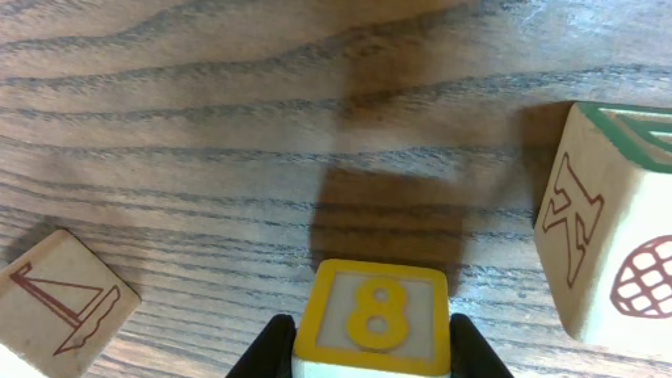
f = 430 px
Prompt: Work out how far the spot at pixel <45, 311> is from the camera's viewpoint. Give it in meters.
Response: 0.102 meters.

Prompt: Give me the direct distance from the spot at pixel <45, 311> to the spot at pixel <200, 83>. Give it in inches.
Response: 2.6 inches.

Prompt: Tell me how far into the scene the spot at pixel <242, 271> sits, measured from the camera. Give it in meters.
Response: 0.111 meters.

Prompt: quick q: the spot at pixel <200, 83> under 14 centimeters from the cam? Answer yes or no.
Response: Yes.

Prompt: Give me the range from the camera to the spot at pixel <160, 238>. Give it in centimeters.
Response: 11.0 centimeters.

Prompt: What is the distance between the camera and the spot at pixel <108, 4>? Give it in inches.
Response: 3.3 inches.

